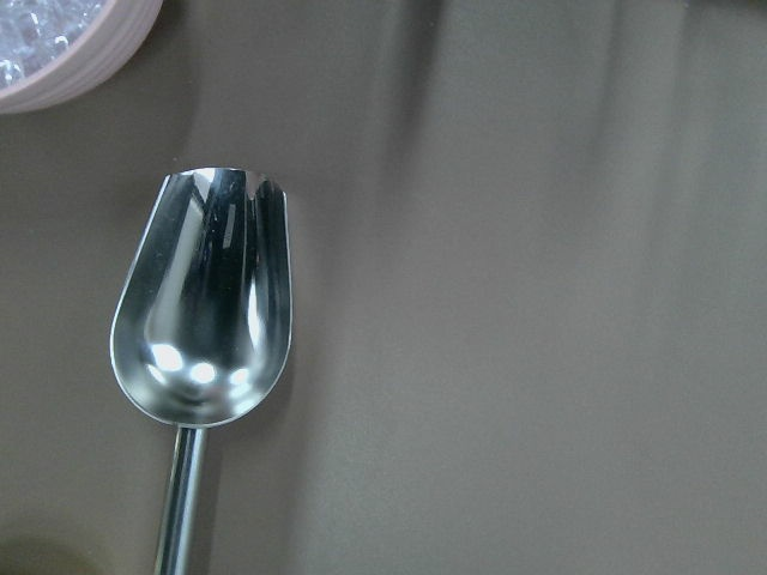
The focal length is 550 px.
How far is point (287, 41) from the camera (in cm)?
33.1
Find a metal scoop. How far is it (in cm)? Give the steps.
Pixel: (200, 326)
Opposite edges: (110, 343), (266, 393)
Size in pixels = √((266 - 110)² + (393 - 343)²) = 164 px
Real size ≈ 8.8 cm
Distance from the camera = focal length · real size / size in pixels = 550 · 8.8 / 164 = 29.5 cm
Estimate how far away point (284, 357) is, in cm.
31.7
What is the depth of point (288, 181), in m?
0.34
